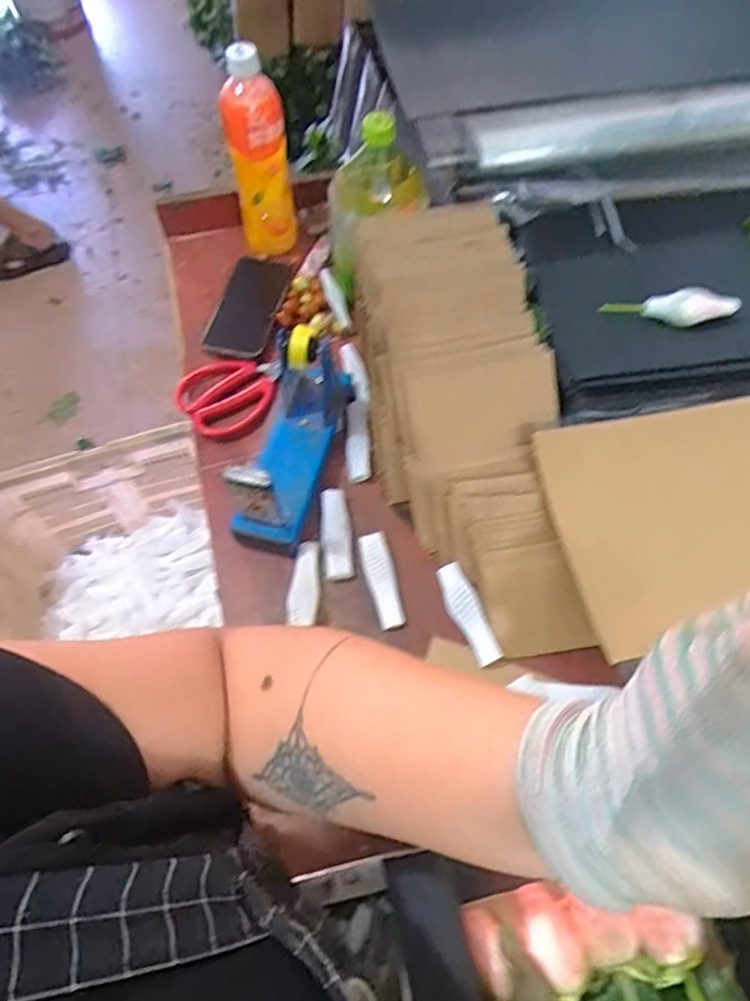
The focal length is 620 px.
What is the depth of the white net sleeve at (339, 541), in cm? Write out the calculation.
Opposite edges: (332, 488), (339, 581)
Physical size ~ 8.8 cm
Size in the image = sqrt((339 - 332)**2 + (581 - 488)**2) = 93 px
Depth = focal length * physical size / size in the image = 620 * 8.8 / 93 = 58.7 cm
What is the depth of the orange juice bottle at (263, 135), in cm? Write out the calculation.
Opposite edges: (235, 42), (279, 256)
Physical size ~ 24.5 cm
Size in the image = sqrt((279 - 235)**2 + (256 - 42)**2) = 218 px
Depth = focal length * physical size / size in the image = 620 * 24.5 / 218 = 69.7 cm
